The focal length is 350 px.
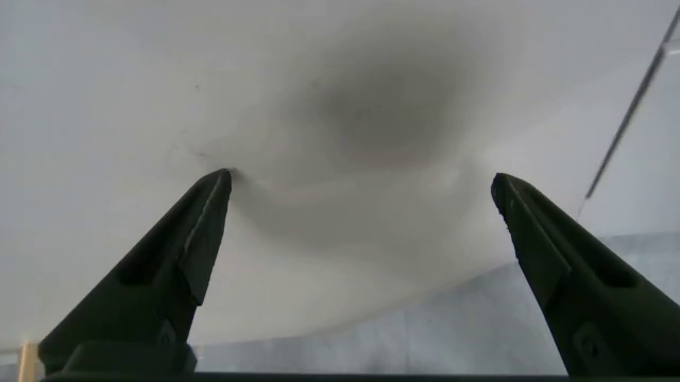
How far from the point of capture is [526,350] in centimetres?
56.7
